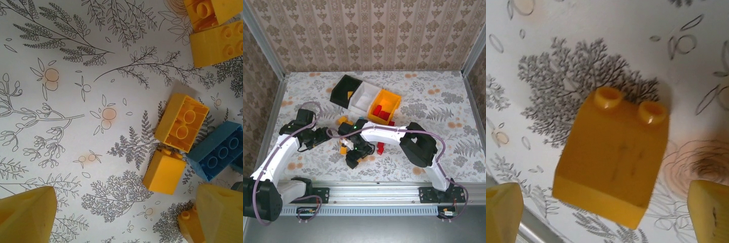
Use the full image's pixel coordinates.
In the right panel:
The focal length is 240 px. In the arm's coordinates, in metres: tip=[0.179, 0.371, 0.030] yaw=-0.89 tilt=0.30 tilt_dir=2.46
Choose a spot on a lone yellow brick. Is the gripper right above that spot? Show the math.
Lone yellow brick: pixel (612, 157)
Spot straight below the gripper: (605, 192)
Error right in the image ≈ 0.005 m
Error up in the image ≈ 0.023 m
Image right, in the arm's axes = (cos(yaw), sin(yaw)) = (cos(-0.89), sin(-0.89)) = (0.629, -0.777)
Image up, in the arm's axes = (-sin(yaw), cos(yaw)) = (0.777, 0.629)
Move = error right * image right + error up * image up = 0.005 * (0.629, -0.777) + 0.023 * (0.777, 0.629) = (0.021, 0.011) m
Target = tip + move = (0.179, 0.371) + (0.021, 0.011) = (0.200, 0.382) m
Distance to move = sqrt(0.021^2 + 0.011^2) = 0.024 m
Lined up (within 0.02 m)? 0.024 >= 0.02, so no
